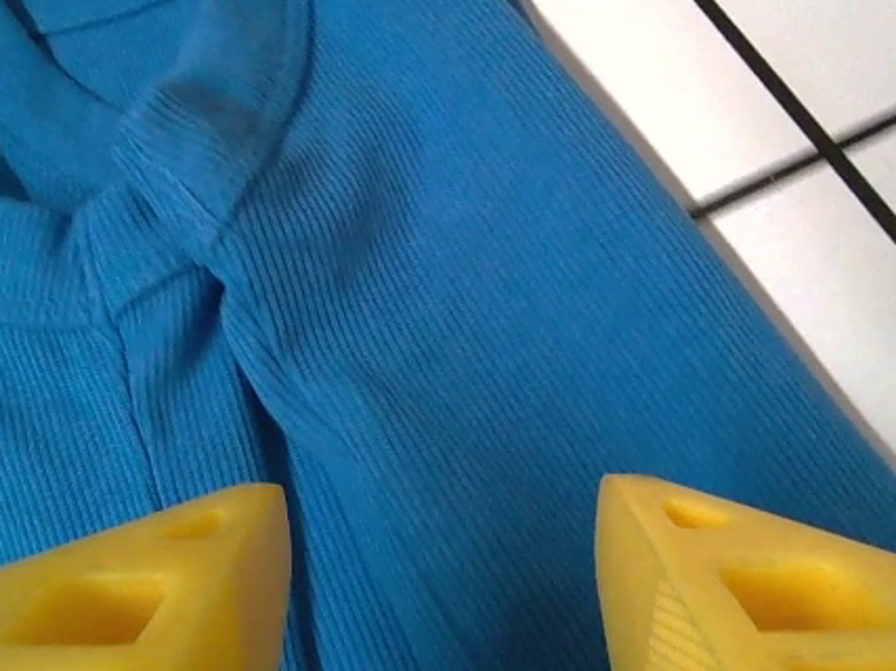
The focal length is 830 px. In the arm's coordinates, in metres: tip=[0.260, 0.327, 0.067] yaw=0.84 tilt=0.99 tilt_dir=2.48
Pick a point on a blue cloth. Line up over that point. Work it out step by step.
Blue cloth: at (200, 179)
Spot straight below the gripper: (472, 577)
Gap right in the image ≈ -0.051 m
Gap up in the image ≈ 0.073 m
Image right, in the arm's axes = (cos(yaw), sin(yaw)) = (cos(0.84), sin(0.84)) = (0.667, 0.745)
Image up, in the arm's axes = (-sin(yaw), cos(yaw)) = (-0.745, 0.667)
Move = gap right * image right + gap up * image up = -0.051 * (0.667, 0.745) + 0.073 * (-0.745, 0.667) = (-0.088, 0.011) m
Goal = tip + move = (0.260, 0.327) + (-0.088, 0.011) = (0.172, 0.338) m
Length of the move = sqrt((-0.088)^2 + 0.011^2) = 0.089 m
Lined up before moving (within 0.02 m)? 0.089 >= 0.02, so no
